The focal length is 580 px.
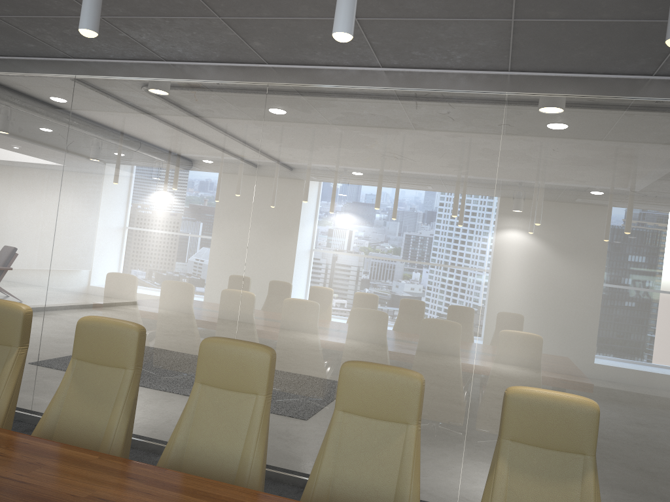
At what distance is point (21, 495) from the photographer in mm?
2132

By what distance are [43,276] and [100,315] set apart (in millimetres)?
741

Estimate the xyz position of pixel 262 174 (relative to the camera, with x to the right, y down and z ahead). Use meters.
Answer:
(-0.62, -0.66, 5.01)

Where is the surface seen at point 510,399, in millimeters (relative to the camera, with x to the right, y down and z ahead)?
(837, 712, 2774)

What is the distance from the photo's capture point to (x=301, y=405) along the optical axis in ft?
15.8

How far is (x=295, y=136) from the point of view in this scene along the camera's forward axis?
195 inches

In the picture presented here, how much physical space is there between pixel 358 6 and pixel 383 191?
153 centimetres

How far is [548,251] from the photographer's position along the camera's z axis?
436 cm

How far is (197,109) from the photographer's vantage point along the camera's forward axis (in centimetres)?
521

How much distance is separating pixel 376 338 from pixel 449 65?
87.3 inches

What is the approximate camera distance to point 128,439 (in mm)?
3164

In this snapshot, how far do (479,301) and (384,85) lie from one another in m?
1.89

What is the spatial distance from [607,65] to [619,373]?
2.21m

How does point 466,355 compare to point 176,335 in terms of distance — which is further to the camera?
point 176,335

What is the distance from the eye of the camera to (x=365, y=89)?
480 centimetres

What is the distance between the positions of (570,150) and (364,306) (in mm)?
1978

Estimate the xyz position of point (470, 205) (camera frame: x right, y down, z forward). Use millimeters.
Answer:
(1060, -355, 4532)

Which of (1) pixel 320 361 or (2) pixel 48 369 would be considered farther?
(2) pixel 48 369

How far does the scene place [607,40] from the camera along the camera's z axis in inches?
146

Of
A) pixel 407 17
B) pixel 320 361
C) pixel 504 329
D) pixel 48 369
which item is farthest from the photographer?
pixel 48 369

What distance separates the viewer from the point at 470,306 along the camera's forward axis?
4.50 m

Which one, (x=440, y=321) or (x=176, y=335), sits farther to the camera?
(x=176, y=335)

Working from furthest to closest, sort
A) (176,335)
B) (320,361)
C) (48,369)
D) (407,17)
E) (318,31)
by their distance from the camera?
(48,369), (176,335), (320,361), (318,31), (407,17)
